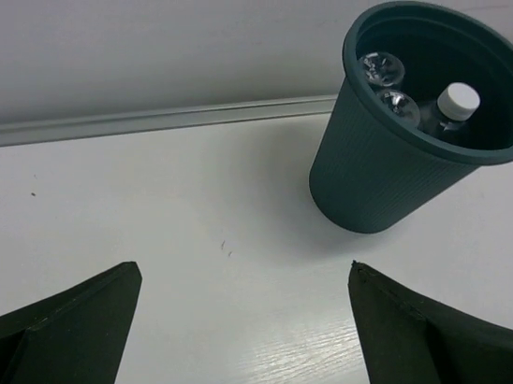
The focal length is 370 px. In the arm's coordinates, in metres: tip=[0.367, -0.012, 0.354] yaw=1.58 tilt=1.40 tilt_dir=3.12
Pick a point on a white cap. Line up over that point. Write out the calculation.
White cap: pixel (461, 98)
Going straight down, the gripper lands at: (212, 379)
Offset right in the image ≈ 0.249 m
Offset up in the image ≈ 0.258 m
Image right, in the arm's axes = (cos(yaw), sin(yaw)) = (cos(1.58), sin(1.58)) = (-0.009, 1.000)
Image up, in the arm's axes = (-sin(yaw), cos(yaw)) = (-1.000, -0.009)
Move = offset right × image right + offset up × image up = 0.249 × (-0.009, 1.000) + 0.258 × (-1.000, -0.009) = (-0.260, 0.247) m
Target = tip + move = (0.367, -0.012) + (-0.260, 0.247) = (0.107, 0.235) m
Length of the move = √((-0.260)² + 0.247²) = 0.359 m
Lined up already (within 0.02 m)? 0.359 ≥ 0.02, so no
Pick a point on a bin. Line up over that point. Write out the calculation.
Bin: pixel (380, 182)
Going straight down, the gripper lands at: (212, 379)
Offset right in the image ≈ 0.184 m
Offset up in the image ≈ 0.201 m
Image right, in the arm's axes = (cos(yaw), sin(yaw)) = (cos(1.58), sin(1.58)) = (-0.009, 1.000)
Image up, in the arm's axes = (-sin(yaw), cos(yaw)) = (-1.000, -0.009)
Move = offset right × image right + offset up × image up = 0.184 × (-0.009, 1.000) + 0.201 × (-1.000, -0.009) = (-0.203, 0.182) m
Target = tip + move = (0.367, -0.012) + (-0.203, 0.182) = (0.164, 0.170) m
Length of the move = √((-0.203)² + 0.182²) = 0.273 m
Lined up already (within 0.02 m)? 0.273 ≥ 0.02, so no
